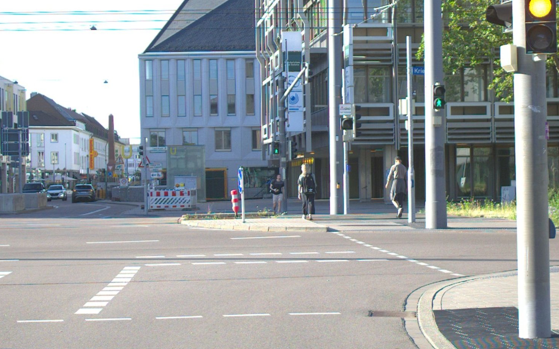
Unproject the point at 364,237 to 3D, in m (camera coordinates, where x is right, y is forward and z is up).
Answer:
(1.76, 26.77, -1.28)

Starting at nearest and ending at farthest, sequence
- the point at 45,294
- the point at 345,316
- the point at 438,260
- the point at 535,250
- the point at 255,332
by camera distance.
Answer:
the point at 255,332
the point at 345,316
the point at 45,294
the point at 438,260
the point at 535,250

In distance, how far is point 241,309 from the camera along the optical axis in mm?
14043

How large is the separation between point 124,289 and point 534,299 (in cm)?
518

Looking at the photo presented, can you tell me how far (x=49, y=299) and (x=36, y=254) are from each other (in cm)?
826

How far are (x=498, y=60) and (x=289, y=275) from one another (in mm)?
49348

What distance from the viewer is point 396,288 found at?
16.5 m

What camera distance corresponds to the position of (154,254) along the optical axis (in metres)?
23.1

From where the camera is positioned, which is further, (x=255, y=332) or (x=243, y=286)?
(x=243, y=286)

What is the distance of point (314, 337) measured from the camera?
11680mm

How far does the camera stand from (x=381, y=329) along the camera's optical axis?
1234cm

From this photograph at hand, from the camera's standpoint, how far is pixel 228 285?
1713 cm

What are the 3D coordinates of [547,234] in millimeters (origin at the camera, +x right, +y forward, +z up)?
(5670, 27534, -1266)

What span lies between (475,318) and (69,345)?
4322 mm

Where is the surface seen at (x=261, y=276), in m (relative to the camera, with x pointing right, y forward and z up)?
(-0.25, 18.46, -1.44)

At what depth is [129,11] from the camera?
112ft

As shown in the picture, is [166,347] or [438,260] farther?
[438,260]

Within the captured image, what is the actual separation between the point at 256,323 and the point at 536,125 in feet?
185

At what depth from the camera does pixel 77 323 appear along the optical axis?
503 inches

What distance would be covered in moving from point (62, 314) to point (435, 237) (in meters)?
14.2

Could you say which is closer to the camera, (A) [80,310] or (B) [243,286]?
(A) [80,310]

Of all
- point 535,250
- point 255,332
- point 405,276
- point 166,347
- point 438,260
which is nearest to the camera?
point 166,347

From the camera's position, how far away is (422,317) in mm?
13454
